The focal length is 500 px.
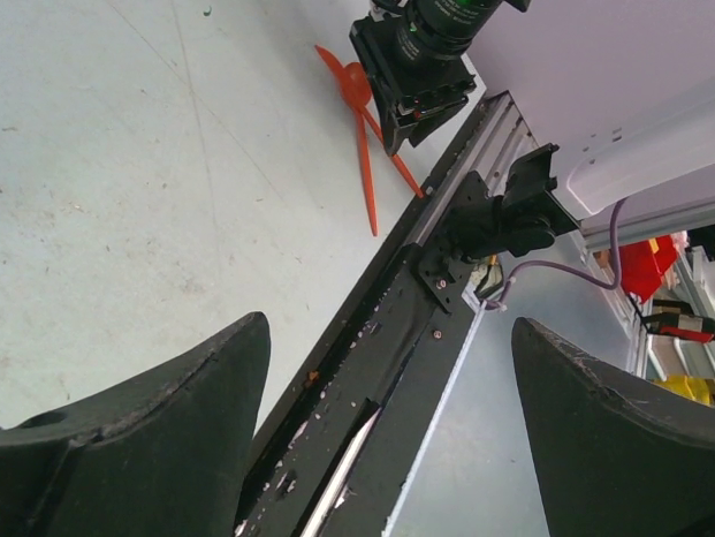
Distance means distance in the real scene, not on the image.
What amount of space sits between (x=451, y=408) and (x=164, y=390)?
457 mm

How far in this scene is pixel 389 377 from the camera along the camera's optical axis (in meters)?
0.459

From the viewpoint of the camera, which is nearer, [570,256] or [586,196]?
[586,196]

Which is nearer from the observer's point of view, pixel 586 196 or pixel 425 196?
pixel 586 196

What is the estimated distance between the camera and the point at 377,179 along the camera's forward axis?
51.2 centimetres

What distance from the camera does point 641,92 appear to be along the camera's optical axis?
0.664m

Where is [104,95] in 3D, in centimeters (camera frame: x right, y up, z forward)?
(-16.9, 11.6, 34.3)

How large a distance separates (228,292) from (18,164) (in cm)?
14.7

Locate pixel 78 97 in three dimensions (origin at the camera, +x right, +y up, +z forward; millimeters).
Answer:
(-179, 110, 331)

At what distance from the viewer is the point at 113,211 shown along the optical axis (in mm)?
331

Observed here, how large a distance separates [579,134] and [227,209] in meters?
0.600

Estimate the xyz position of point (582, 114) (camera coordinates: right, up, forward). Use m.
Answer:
(0.342, 0.234, 0.726)

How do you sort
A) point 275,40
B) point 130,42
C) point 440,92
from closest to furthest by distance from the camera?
point 130,42 → point 440,92 → point 275,40

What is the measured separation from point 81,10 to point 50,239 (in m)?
0.162

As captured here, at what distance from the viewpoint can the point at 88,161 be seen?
0.327 m

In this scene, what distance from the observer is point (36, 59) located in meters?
0.320

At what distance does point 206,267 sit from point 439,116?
0.819 ft

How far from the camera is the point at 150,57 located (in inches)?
14.59

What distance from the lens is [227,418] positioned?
114mm

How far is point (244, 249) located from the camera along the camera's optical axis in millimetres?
390

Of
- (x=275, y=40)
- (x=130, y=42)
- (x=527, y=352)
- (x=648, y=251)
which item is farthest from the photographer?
(x=648, y=251)

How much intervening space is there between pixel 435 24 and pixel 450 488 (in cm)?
41.6

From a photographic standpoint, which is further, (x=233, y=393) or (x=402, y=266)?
(x=402, y=266)
